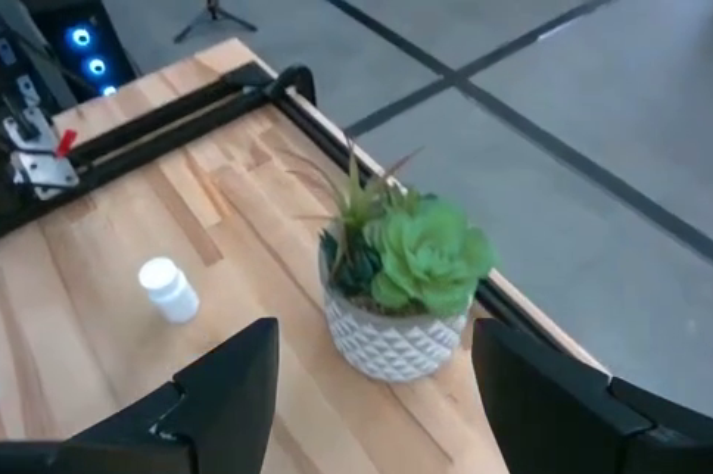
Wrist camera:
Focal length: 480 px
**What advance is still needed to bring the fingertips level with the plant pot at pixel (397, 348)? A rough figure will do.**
approximately 24 cm

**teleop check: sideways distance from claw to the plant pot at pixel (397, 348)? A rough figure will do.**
3 cm to the right

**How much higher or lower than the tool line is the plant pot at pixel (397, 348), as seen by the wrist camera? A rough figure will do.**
14 cm down

